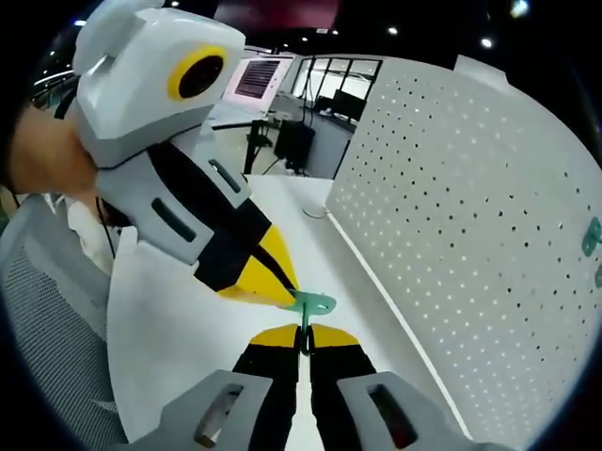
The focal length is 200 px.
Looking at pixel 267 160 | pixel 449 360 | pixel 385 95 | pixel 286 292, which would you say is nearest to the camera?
pixel 286 292

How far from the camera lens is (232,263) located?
0.305ft

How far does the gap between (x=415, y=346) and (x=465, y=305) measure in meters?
0.113

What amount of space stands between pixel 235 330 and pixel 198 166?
192 mm

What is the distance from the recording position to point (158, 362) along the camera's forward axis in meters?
0.140

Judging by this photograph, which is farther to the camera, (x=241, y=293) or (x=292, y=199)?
(x=292, y=199)

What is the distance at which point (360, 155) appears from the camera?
13.52 inches

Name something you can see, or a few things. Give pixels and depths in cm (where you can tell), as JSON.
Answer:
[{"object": "small green mounting plate", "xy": [312, 303], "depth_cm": 13.6}, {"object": "thin green hook stem", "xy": [304, 324]}, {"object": "monitor", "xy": [257, 80], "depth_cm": 53.7}, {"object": "white table", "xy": [179, 328], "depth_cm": 18.1}]

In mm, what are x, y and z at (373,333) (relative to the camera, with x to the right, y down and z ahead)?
(103, 149, 255)

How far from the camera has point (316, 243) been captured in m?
0.368

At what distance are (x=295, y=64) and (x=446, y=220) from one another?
21.502 feet

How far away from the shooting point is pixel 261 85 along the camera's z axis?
531 millimetres

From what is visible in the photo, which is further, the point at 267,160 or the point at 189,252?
the point at 267,160

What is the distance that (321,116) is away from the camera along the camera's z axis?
215.6cm

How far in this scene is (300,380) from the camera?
0.183 metres

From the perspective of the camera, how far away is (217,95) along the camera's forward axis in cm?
7.8

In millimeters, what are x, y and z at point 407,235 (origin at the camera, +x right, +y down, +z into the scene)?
(157, 4, 273)

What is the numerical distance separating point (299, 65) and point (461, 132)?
21.360ft
